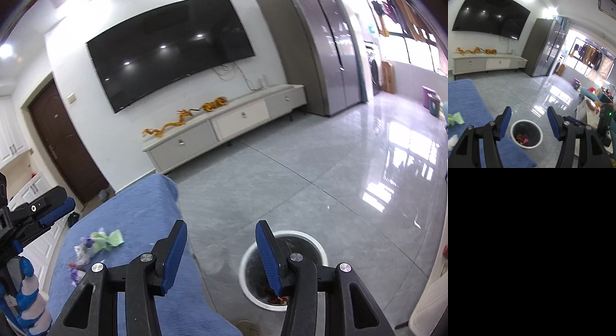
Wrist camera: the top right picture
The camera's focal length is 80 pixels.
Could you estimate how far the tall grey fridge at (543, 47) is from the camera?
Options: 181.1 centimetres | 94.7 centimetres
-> 181.1 centimetres
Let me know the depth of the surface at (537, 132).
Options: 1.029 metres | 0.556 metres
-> 0.556 metres
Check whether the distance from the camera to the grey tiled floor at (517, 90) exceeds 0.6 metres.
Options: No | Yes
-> Yes
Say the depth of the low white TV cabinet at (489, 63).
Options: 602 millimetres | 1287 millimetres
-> 1287 millimetres
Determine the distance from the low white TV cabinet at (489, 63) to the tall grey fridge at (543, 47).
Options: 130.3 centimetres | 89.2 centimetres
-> 130.3 centimetres
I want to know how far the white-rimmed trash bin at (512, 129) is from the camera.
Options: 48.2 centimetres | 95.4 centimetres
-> 48.2 centimetres
